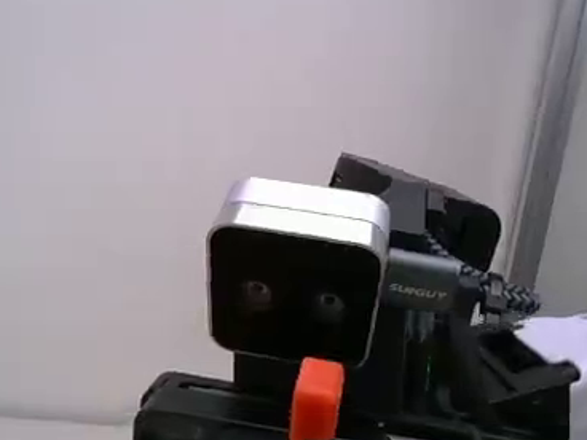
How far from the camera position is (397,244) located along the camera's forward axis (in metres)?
0.157

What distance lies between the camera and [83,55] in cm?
82.5

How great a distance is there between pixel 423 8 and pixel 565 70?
199 millimetres

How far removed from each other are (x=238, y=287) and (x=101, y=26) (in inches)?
29.48

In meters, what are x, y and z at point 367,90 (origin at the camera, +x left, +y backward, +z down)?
(-0.098, -0.833, -0.170)

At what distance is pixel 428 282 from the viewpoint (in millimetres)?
156

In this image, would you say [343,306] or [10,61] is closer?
[343,306]

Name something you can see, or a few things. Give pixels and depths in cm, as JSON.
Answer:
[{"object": "pale upright strip", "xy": [573, 70], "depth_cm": 79.6}]

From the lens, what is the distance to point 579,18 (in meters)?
0.782

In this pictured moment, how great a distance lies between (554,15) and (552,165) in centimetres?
19.0

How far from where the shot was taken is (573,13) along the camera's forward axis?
2.565 feet

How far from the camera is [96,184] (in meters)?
0.866

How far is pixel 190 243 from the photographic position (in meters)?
0.886

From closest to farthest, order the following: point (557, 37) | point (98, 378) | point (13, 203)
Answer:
point (557, 37) < point (13, 203) < point (98, 378)

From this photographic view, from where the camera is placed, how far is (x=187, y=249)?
34.97 inches

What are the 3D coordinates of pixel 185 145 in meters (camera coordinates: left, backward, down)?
(0.144, -0.853, -0.098)

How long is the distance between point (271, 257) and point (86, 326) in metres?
0.838

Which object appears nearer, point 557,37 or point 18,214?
point 557,37
